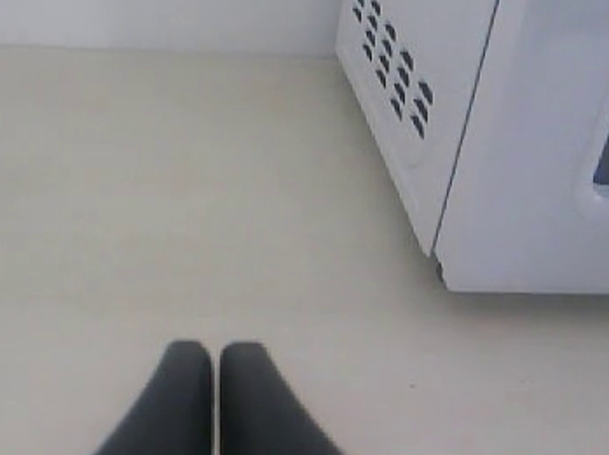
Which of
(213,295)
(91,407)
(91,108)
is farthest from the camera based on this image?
(91,108)

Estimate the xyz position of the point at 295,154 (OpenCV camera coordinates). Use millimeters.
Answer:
(-6, -47, 553)

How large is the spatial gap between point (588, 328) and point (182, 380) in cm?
37.0

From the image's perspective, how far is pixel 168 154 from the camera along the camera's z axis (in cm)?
53.5

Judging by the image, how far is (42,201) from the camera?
476mm

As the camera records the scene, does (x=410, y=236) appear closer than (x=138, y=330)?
No

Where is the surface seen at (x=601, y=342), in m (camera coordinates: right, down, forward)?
(0.140, 0.055, 0.429)

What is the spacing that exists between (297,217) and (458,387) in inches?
5.73

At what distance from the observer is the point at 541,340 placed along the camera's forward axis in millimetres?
425

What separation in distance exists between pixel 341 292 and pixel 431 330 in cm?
4.9

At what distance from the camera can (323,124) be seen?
0.59 meters

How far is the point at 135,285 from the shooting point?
425mm

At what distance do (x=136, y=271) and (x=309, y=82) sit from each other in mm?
264

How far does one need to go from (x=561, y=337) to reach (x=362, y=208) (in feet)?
0.44

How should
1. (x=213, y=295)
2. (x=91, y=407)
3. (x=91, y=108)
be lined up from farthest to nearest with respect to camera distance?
(x=91, y=108) → (x=213, y=295) → (x=91, y=407)

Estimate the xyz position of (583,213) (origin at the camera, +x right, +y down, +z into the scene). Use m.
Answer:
(0.122, -0.006, 0.395)

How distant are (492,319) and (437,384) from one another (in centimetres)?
5.7

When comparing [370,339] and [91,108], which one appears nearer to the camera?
[370,339]

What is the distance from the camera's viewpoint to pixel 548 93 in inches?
14.18

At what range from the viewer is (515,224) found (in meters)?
0.40

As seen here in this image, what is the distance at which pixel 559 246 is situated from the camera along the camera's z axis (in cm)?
40.5

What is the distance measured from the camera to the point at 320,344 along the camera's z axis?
405mm

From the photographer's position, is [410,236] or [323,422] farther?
[410,236]
